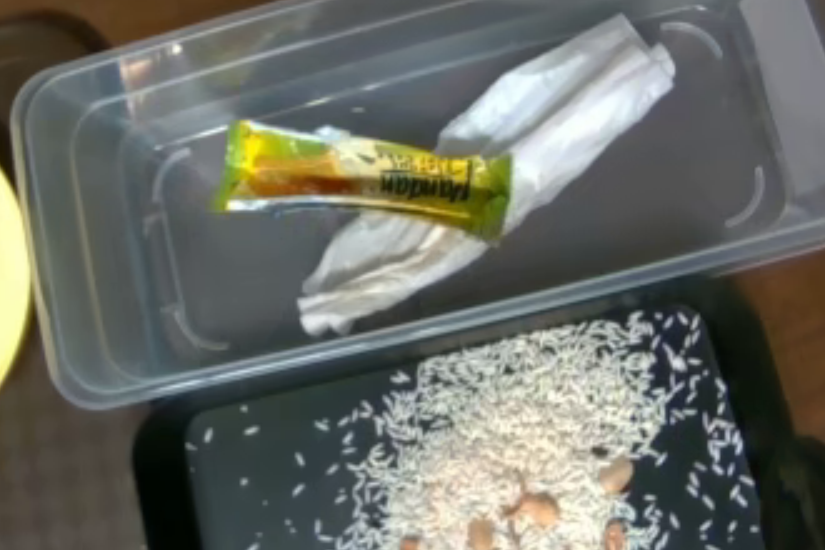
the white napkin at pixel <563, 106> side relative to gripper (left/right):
Right
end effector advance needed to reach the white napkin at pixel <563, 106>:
27.8 cm
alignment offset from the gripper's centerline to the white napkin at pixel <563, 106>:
Right: 9.3 cm and down: 3.9 cm
